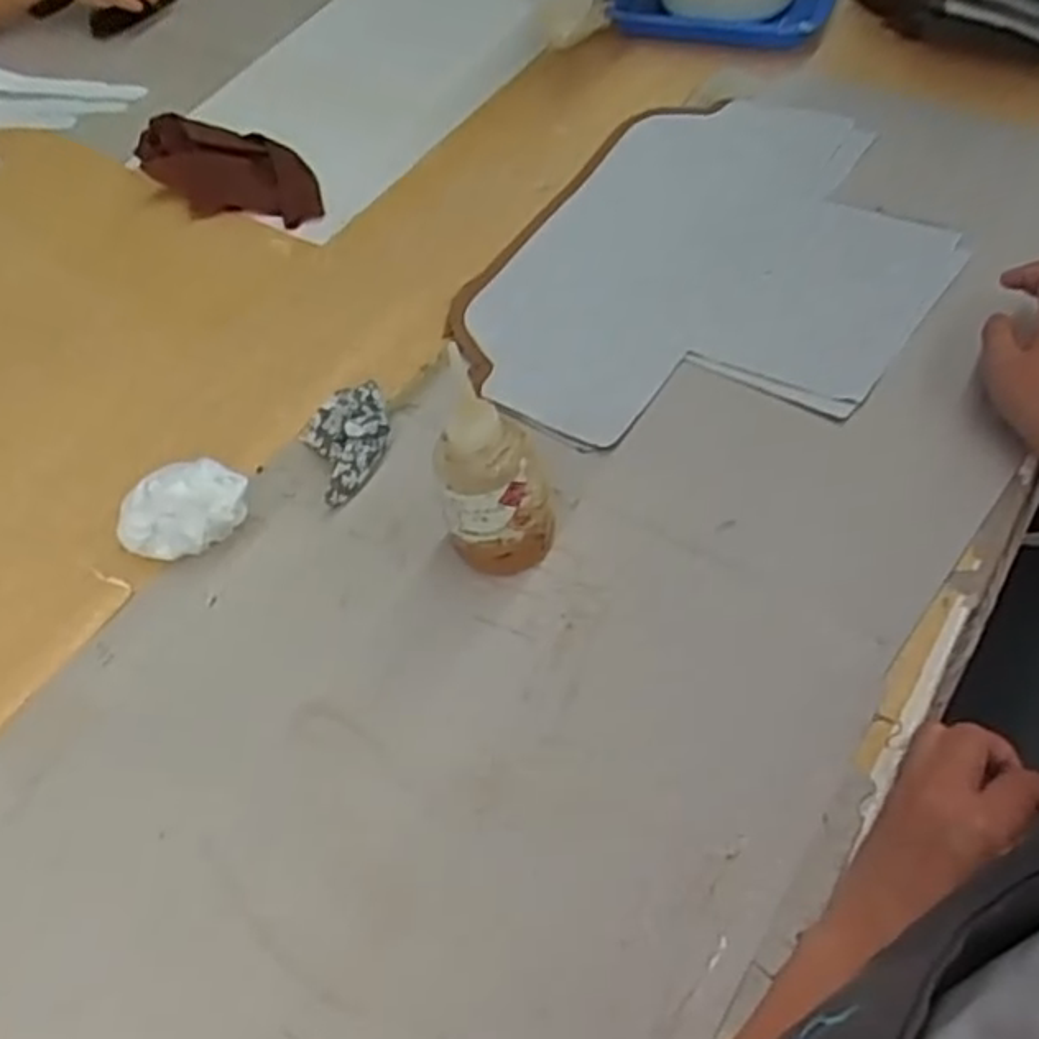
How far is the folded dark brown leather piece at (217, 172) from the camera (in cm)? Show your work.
Opposite edges: (133, 152), (322, 197)
Actual size ≈ 18.1 cm
Size in pixels = √((322 - 133)² + (197 - 152)²) = 194 px
Focal length ≈ 950 px
Depth = focal length · actual size / size in pixels = 950 · 18.1 / 194 = 88.6 cm
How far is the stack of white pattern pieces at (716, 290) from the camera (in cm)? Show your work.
Opposite edges: (477, 290), (948, 287)
Actual size ≈ 36.0 cm
Size in pixels = √((948 - 477)² + (290 - 287)²) = 471 px
Depth = focal length · actual size / size in pixels = 950 · 36.0 / 471 = 72.6 cm
